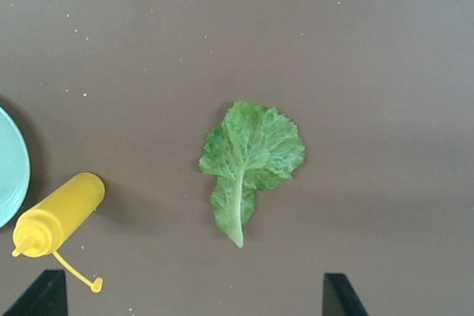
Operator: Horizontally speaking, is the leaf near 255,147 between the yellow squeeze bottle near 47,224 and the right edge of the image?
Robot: yes
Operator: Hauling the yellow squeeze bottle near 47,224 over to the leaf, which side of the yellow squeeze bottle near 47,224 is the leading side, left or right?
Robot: right
